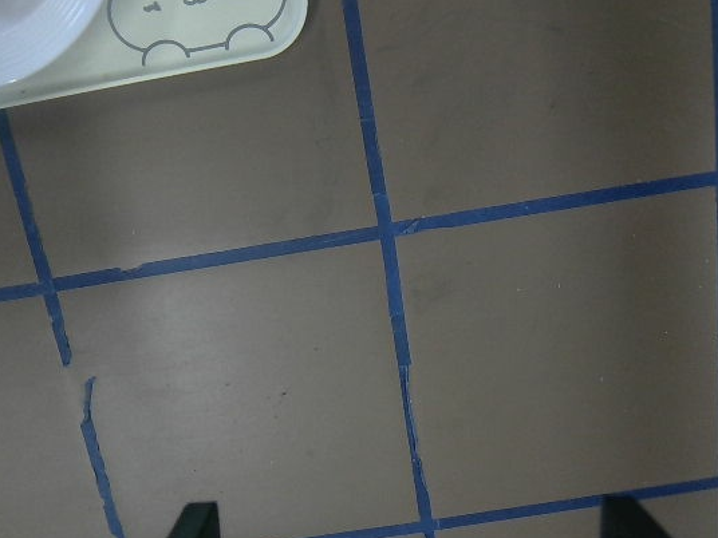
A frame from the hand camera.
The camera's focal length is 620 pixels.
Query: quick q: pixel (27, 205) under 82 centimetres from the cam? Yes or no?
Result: Yes.
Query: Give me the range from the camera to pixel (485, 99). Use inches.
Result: Estimated at 16.5 inches.
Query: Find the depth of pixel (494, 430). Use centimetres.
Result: Roughly 47.3 centimetres.
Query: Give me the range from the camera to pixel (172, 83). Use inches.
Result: 16.4 inches, roughly.
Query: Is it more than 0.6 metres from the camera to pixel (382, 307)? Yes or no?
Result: No.
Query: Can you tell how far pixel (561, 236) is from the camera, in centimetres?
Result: Its depth is about 44.0 centimetres.
